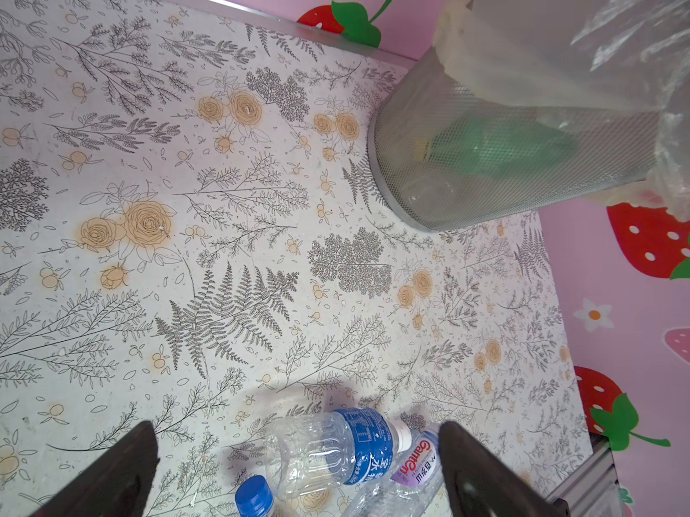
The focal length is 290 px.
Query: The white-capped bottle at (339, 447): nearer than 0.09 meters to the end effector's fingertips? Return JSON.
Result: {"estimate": false}
